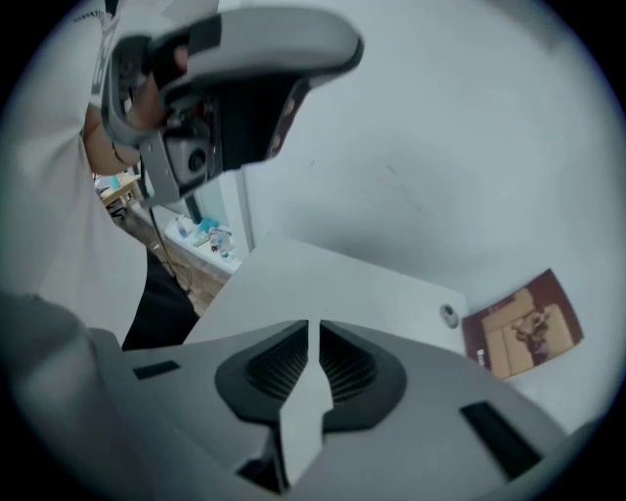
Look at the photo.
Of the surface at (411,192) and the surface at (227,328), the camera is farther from the surface at (411,192).
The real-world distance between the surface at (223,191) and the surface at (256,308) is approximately 56 cm.
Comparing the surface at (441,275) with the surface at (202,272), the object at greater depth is the surface at (202,272).
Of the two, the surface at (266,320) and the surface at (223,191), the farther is the surface at (223,191).
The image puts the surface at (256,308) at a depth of 25 cm.
